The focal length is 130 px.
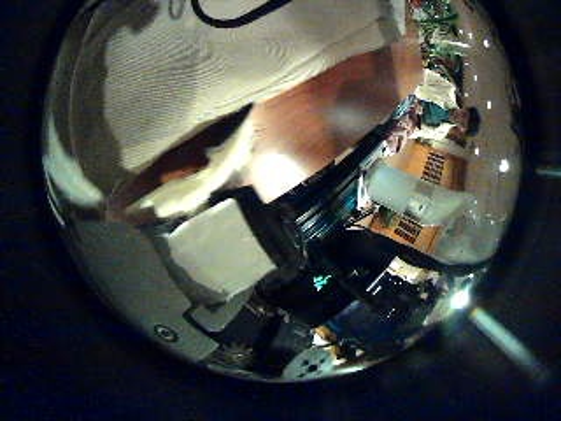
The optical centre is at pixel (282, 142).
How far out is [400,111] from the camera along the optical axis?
0.532 m

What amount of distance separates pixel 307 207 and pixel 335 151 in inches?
5.65

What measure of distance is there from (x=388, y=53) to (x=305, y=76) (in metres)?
0.170

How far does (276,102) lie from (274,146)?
25 millimetres

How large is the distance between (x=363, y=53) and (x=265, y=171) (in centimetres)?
14.0

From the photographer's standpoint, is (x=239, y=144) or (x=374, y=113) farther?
(x=374, y=113)

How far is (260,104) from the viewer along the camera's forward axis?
0.068 m

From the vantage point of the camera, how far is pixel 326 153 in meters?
0.104

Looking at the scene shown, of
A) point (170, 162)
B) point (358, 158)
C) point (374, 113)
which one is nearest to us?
point (170, 162)

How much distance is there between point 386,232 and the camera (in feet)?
9.041

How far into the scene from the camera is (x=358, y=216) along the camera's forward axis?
1.030 feet

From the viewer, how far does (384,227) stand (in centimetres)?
284.3

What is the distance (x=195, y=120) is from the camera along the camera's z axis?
0.054 metres

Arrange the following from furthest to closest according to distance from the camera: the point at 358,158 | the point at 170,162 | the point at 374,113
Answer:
1. the point at 358,158
2. the point at 374,113
3. the point at 170,162

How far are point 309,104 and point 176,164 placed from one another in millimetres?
84

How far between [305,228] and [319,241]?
98 mm

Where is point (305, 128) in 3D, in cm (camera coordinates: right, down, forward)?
(1.5, -0.9, 8.7)

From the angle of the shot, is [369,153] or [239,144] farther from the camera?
[369,153]

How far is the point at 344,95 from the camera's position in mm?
99

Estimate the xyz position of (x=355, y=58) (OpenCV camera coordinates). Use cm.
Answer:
(6.5, -7.5, 9.7)

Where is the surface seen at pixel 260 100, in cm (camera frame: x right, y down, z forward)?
(-1.2, -2.2, 6.8)

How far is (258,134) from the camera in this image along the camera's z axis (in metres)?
0.072

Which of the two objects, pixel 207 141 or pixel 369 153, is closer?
pixel 207 141
